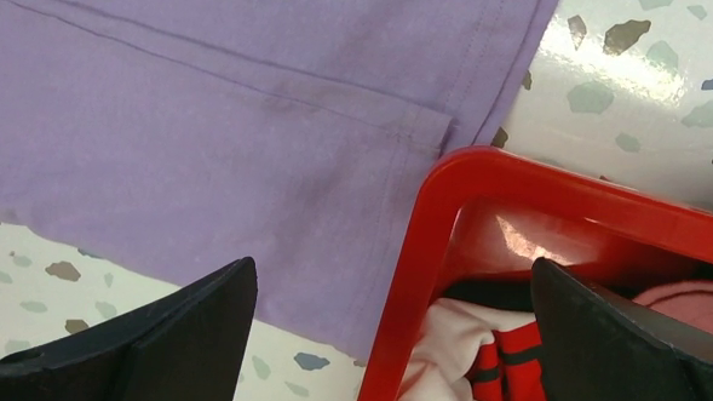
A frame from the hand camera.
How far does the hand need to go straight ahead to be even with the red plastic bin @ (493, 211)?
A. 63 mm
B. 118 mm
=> A.
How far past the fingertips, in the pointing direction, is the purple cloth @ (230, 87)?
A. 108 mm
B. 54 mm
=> A.
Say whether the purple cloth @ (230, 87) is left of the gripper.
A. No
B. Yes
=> B.
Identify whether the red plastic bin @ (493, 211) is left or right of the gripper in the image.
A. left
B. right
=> B.
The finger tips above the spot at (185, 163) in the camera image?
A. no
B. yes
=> A.
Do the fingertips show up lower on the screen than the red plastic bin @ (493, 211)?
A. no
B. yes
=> B.
